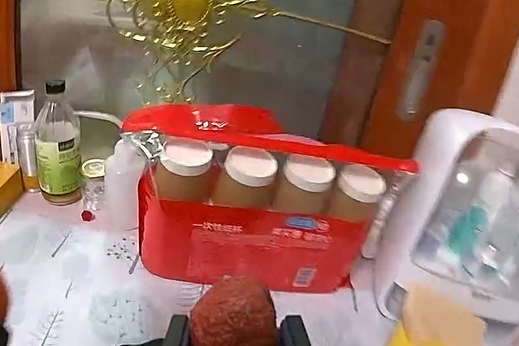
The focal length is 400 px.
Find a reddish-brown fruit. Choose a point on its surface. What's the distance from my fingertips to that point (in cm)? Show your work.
Where the fingertips would meet: at (238, 332), depth ≈ 12.9 cm
Reddish-brown fruit: at (233, 325), depth ≈ 10.6 cm
Forward = object depth − fingertip depth = 10.6 − 12.9 = -2.3 cm
Right of the fingertips ≈ -0.2 cm
Down from the fingertips ≈ -0.9 cm
Distance = √(forward² + right² + down²) = √((-2.3)² + (-0.2)² + (-0.9)²) = 2.5 cm
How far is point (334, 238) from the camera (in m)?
0.458
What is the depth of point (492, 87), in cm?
47.3
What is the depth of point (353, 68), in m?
0.548
